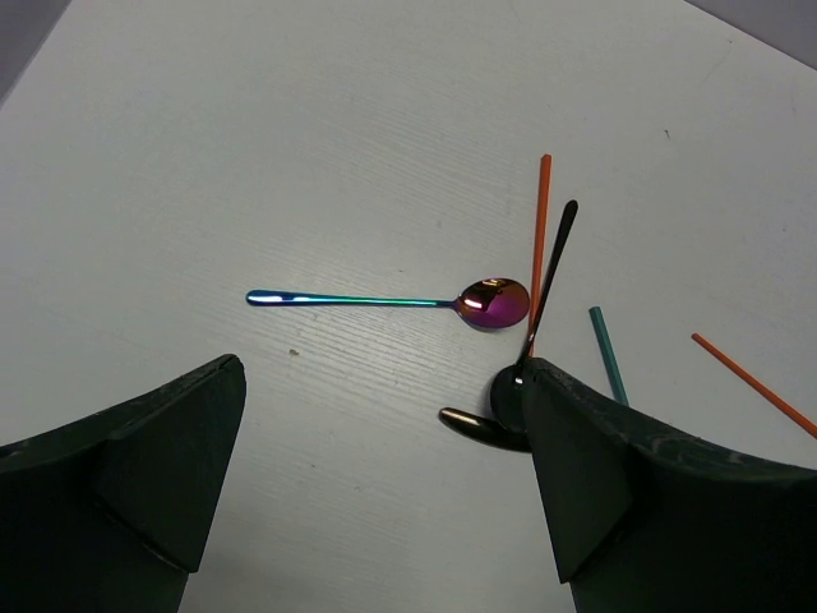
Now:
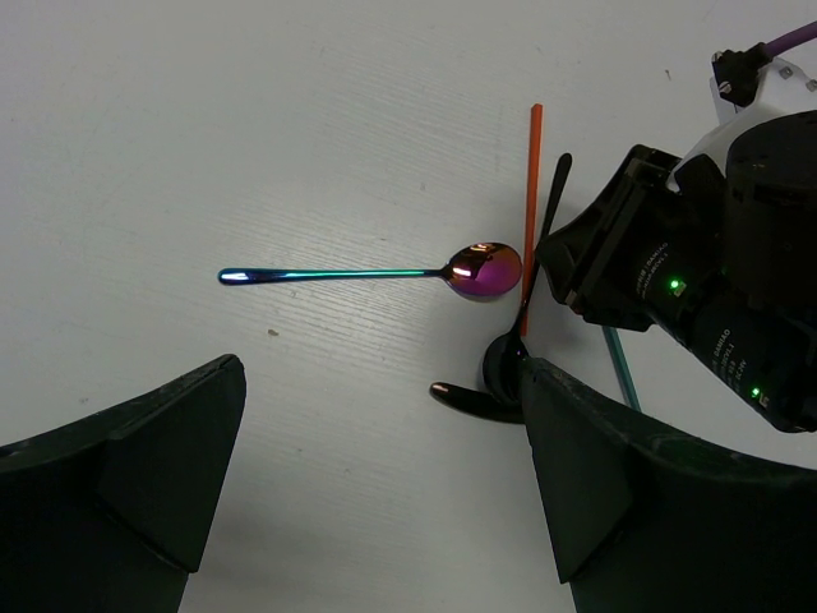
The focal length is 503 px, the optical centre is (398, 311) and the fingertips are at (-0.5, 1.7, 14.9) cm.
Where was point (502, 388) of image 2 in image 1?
[508, 417]
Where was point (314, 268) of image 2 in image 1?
[335, 294]
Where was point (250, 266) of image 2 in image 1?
[276, 289]
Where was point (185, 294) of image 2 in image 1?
[214, 312]
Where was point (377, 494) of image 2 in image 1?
[384, 513]
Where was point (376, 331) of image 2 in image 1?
[390, 356]
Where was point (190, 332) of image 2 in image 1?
[216, 348]
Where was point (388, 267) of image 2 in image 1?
[404, 297]
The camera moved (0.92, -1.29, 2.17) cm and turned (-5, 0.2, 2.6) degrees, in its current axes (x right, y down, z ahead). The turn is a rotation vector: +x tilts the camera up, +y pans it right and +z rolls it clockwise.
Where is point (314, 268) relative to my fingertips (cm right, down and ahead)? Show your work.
Match in image 1: (335, 294)
Lens distortion: small
Corrected for the turn = (335, 294) rotated by (5, -0.2, -2.6) degrees = (331, 253)
Parallax in x = 331 - 314 = 17 px
Pixels from centre = 331 - 398 = -67 px
Depth = (focal length · move right - pixels from centre · move ahead) / parallax = (503 · 0.92 - (-67) · 2.17) / 17 = (462.76 - (-145.39)) / 17 = 608.15 / 17 = 35.8 cm
Right of the camera = (x - centre x) · depth / focal length = (314 - 398) · 35.8 / 503 = -6.0 cm
Down from the camera = (y - centre y) · depth / focal length = (268 - 311) · 35.8 / 503 = -3.1 cm
From the fingertips = (right, down, depth) - fingertips = (-6.0, -3.1, 35.8) - (-0.5, 1.7, 14.9) = (-5.5, -4.8, 20.9) cm
Between the fingers? no
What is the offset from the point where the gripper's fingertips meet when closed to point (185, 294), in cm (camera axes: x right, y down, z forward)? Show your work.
Match in image 1: (214, 312)
Lens distortion: small
Corrected for the turn = (214, 312) rotated by (5, -0.2, -2.6) degrees = (211, 276)
Parallax in x = 211 - 185 = 26 px
Pixels from centre = 211 - 398 = -187 px
Depth = (focal length · move right - pixels from centre · move ahead) / parallax = (503 · 0.92 - (-187) · 2.17) / 26 = (462.76 - (-405.79)) / 26 = 868.55 / 26 = 33.4 cm
Right of the camera ≈ -14.3 cm
Down from the camera ≈ -1.1 cm
From the fingertips = (right, down, depth) - fingertips = (-14.3, -1.1, 33.4) - (-0.5, 1.7, 14.9) = (-13.8, -2.8, 18.5) cm
Between the fingers? no
